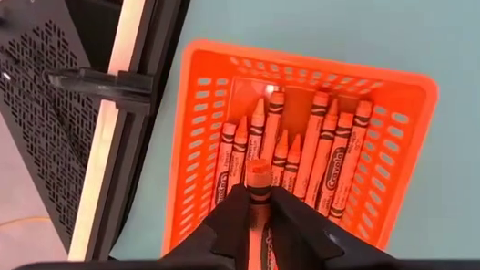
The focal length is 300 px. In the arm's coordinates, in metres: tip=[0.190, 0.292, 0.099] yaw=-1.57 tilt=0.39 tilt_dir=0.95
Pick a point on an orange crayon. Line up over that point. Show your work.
Orange crayon: at (259, 178)
Going straight down, the gripper lands at: (290, 164)
Offset right in the picture ~ 0.002 m
Offset up in the picture ~ 0.011 m (measured parallel to the ground, though from here the point appears below the landing spot)
Picture right, in the arm's axes = (cos(yaw), sin(yaw)) = (cos(-1.57), sin(-1.57)) = (0.001, -1.000)
Picture up, in the arm's axes = (-sin(yaw), cos(yaw)) = (1.000, 0.001)
Move = offset right * picture right + offset up * picture up = 0.002 * (0.001, -1.000) + 0.011 * (1.000, 0.001) = (0.011, -0.002) m
Goal = tip + move = (0.190, 0.292) + (0.011, -0.002) = (0.201, 0.290) m
Distance to move = sqrt(0.011**2 + (-0.002)**2) = 0.011 m
Already lined up (within 0.02 m)? 0.011 < 0.02, so yes
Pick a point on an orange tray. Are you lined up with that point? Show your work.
Orange tray: at (393, 84)
Going straight down, the gripper lands at: (290, 164)
Offset right in the picture ~ 0.049 m
Offset up in the picture ~ 0.044 m
Picture right, in the arm's axes = (cos(yaw), sin(yaw)) = (cos(-1.57), sin(-1.57)) = (0.001, -1.000)
Picture up, in the arm's axes = (-sin(yaw), cos(yaw)) = (1.000, 0.001)
Move = offset right * picture right + offset up * picture up = 0.049 * (0.001, -1.000) + 0.044 * (1.000, 0.001) = (0.044, -0.049) m
Goal = tip + move = (0.190, 0.292) + (0.044, -0.049) = (0.234, 0.243) m
Distance to move = sqrt(0.044**2 + (-0.049)**2) = 0.066 m
Lined up (within 0.02 m)? 0.066 >= 0.02, so no
